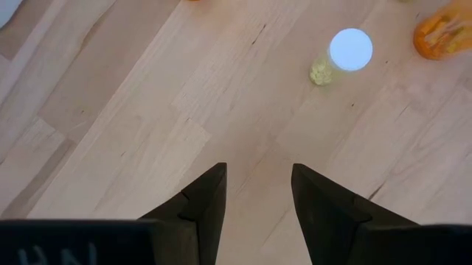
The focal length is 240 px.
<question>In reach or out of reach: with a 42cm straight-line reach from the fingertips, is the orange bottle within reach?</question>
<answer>Yes.</answer>
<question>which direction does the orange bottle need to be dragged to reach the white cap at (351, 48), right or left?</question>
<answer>Left.</answer>
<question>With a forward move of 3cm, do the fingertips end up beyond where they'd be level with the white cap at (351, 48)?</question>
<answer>No.</answer>
